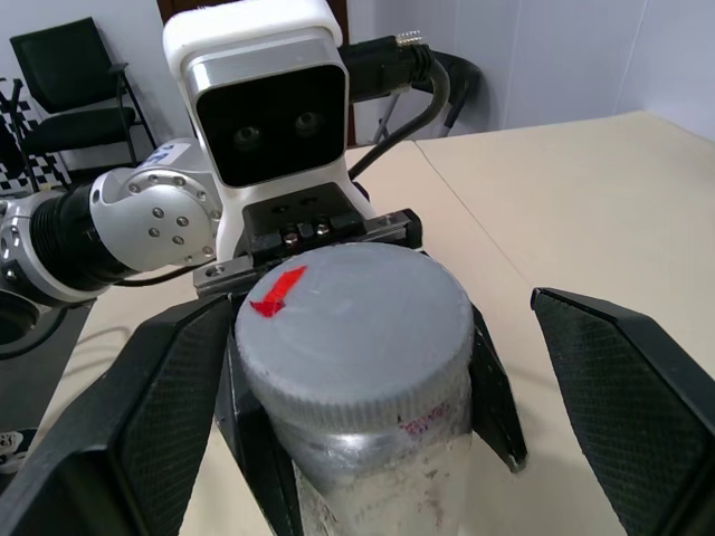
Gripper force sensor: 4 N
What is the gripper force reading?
The gripper force sensor reads 4 N.
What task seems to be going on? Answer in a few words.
Two robot arms handling a container
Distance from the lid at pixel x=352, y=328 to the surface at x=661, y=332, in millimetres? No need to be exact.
Close to 51 mm.
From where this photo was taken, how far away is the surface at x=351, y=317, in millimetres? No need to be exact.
Close to 84 mm.
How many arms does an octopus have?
An octopus has eight arms.
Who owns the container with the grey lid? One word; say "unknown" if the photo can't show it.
Unknown
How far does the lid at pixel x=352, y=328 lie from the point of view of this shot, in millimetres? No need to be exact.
I'd estimate 81 mm.
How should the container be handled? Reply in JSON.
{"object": "container", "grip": "firm but gentle, around the sides", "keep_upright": true, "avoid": "squeezing too hard"}
